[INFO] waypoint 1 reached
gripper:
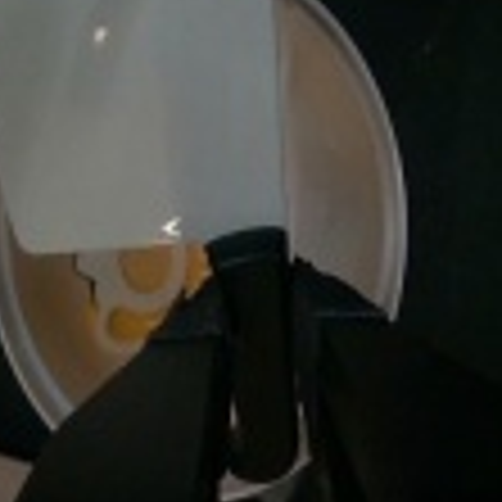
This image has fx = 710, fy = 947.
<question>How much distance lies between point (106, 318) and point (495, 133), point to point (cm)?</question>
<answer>Roughly 13.4 cm in a straight line.</answer>
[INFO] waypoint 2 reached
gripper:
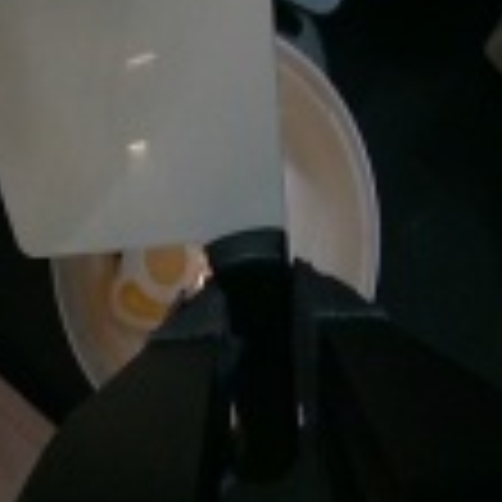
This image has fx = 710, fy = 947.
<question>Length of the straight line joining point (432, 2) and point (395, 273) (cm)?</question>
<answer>9.2 cm or so.</answer>
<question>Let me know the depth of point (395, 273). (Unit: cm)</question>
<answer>30.9 cm.</answer>
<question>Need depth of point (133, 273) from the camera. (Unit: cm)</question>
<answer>That's 27.2 cm.</answer>
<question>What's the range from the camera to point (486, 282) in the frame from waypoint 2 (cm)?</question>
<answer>That's 30.8 cm.</answer>
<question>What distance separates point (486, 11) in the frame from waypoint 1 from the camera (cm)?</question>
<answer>Estimated at 23.1 cm.</answer>
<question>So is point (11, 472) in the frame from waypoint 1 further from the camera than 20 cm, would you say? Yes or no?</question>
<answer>Yes.</answer>
